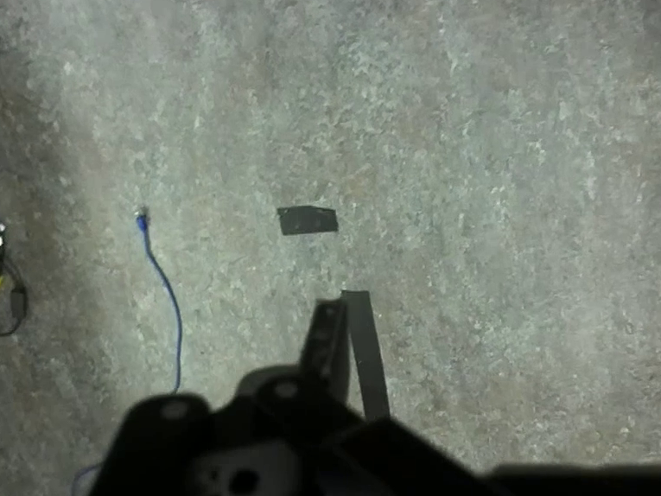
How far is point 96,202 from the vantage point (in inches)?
45.01

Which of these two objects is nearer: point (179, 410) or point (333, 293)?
point (179, 410)

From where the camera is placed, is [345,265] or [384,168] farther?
[345,265]

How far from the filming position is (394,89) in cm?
91.4

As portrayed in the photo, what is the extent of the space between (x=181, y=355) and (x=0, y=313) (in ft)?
1.239

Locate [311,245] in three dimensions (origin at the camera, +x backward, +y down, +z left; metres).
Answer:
(-1.062, -0.004, 0.030)

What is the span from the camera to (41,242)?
1210 mm

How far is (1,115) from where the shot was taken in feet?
3.666

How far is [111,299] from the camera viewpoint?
1.226 m

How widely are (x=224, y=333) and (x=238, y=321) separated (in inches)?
1.74

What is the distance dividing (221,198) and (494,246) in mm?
454

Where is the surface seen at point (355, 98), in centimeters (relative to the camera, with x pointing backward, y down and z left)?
(-93.8, -22.1, -3.8)

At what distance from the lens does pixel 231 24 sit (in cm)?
95.0

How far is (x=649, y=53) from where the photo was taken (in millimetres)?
787

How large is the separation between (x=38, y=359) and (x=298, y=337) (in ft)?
1.845

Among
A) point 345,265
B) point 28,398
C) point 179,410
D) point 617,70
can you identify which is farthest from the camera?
point 28,398

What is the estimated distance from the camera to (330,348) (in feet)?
0.439

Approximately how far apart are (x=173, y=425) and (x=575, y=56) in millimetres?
843

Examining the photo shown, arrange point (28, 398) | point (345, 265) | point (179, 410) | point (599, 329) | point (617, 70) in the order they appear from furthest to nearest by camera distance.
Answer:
point (28, 398) → point (345, 265) → point (599, 329) → point (617, 70) → point (179, 410)

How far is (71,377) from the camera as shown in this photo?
52.59 inches

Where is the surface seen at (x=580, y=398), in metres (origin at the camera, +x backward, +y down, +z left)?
(-1.022, 0.251, -0.415)

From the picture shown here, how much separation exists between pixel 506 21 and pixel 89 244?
812 mm

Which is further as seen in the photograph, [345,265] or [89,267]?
[89,267]
